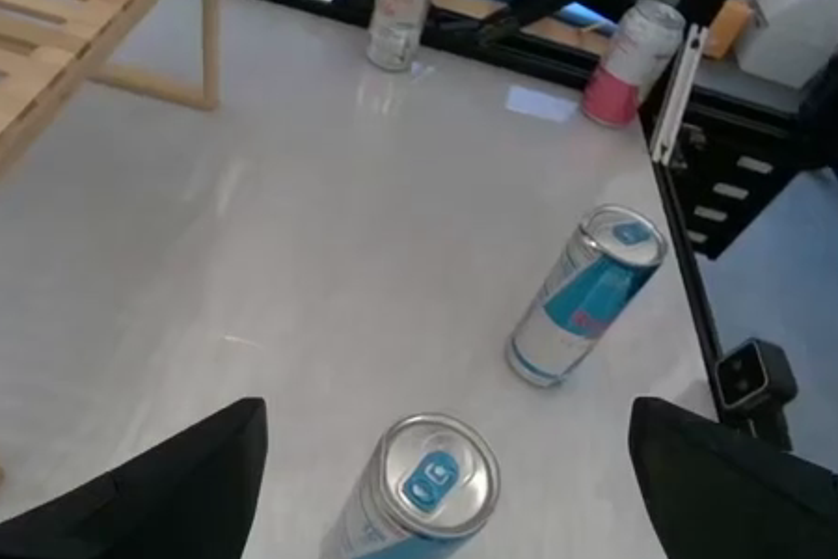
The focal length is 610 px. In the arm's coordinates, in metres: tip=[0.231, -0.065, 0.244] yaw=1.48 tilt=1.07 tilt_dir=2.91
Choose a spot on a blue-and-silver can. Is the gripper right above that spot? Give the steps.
Blue-and-silver can: at (615, 252)
Going straight down, the gripper lands: below the image
Gap right in the image ≈ 0.150 m
Gap up in the image ≈ 0.193 m
Image right, in the arm's axes = (cos(yaw), sin(yaw)) = (cos(1.48), sin(1.48)) = (0.091, 0.996)
Image up, in the arm's axes = (-sin(yaw), cos(yaw)) = (-0.996, 0.091)
Move = gap right · image right + gap up · image up = 0.150 · (0.091, 0.996) + 0.193 · (-0.996, 0.091) = (-0.179, 0.167) m
Goal = tip + move = (0.231, -0.065) + (-0.179, 0.167) = (0.052, 0.102) m
Distance to move = √((-0.179)² + 0.167²) = 0.245 m
Lined up (within 0.02 m)? 0.245 ≥ 0.02, so no
